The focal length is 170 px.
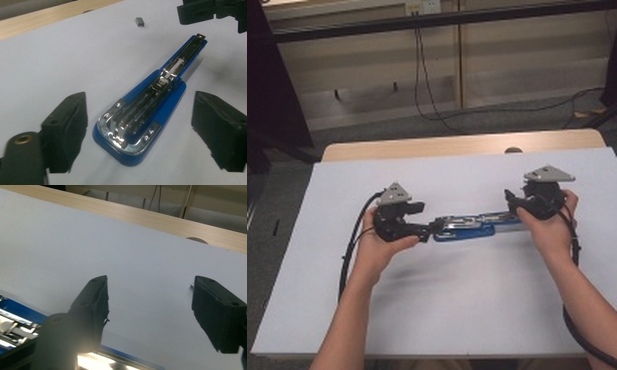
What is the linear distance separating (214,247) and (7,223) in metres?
0.34

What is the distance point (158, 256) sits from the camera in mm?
239

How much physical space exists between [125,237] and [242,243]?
0.22 metres

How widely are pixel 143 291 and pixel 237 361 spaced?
0.11 m

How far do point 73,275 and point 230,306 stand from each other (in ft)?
0.60

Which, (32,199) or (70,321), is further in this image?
(32,199)

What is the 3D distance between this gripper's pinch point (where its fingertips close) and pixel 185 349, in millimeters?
84

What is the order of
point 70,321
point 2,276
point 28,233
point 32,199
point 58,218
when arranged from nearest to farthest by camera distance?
point 70,321 < point 2,276 < point 28,233 < point 58,218 < point 32,199

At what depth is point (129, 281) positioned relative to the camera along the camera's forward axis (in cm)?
20.8

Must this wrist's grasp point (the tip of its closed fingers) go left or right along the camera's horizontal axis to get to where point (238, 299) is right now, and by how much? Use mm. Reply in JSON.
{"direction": "right", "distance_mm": 32}

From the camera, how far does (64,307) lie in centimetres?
18.4

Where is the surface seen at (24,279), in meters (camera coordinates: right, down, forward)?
(-0.120, 0.002, 0.212)

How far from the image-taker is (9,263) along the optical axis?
0.23m

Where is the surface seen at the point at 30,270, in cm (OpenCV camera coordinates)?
(-11.8, -0.9, 22.3)

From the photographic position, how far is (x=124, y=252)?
24.6 centimetres

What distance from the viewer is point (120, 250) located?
249mm

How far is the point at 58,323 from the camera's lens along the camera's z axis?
0.07 metres

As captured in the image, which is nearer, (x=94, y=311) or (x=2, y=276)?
(x=94, y=311)

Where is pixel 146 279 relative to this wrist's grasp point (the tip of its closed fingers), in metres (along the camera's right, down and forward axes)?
(0.012, -0.004, 0.099)

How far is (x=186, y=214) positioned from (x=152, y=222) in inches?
45.12

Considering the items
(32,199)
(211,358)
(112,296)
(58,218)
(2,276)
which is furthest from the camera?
(32,199)

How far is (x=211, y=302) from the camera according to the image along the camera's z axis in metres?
0.08

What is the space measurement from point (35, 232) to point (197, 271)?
254 millimetres

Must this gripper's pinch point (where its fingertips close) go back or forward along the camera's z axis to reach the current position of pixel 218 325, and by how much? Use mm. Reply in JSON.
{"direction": "back", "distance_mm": 40}

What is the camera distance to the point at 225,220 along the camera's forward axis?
1.27 metres

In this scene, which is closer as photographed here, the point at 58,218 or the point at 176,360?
the point at 176,360

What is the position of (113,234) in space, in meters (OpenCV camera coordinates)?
(-0.017, -0.070, 0.275)
